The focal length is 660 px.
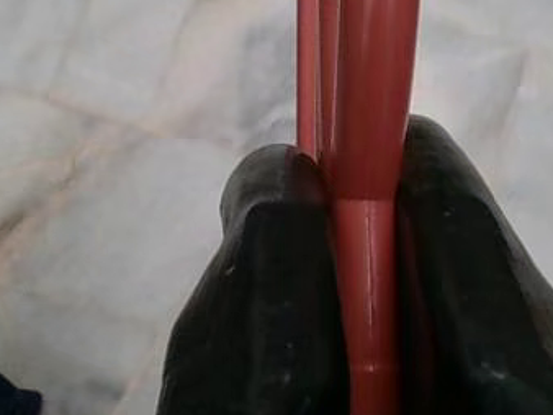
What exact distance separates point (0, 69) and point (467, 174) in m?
0.91

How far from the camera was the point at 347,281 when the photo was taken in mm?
69

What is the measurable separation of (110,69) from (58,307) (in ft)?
1.04

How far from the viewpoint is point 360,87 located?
6.9 centimetres

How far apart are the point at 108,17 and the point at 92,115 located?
0.493ft

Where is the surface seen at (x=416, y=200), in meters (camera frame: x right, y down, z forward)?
(0.015, -0.001, 0.070)

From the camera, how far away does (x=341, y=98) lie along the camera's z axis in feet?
0.23

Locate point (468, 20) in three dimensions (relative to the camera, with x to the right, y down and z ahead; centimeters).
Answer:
(24.3, -23.8, 84.2)

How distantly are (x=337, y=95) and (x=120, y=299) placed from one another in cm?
71.0

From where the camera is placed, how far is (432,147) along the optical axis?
0.08 meters

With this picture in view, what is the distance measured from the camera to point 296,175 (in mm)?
77

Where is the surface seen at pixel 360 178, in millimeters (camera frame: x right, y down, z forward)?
(9, -3, 72)

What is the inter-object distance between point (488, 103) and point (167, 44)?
41.3 centimetres

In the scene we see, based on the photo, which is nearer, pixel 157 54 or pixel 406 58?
pixel 406 58

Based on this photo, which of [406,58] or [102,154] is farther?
[102,154]

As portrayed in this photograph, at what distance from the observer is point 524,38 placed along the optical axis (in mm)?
828

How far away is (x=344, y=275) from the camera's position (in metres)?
0.07

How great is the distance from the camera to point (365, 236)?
0.07 meters

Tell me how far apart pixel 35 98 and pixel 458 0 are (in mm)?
564

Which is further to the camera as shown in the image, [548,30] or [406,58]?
[548,30]

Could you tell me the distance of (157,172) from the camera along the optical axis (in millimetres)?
802
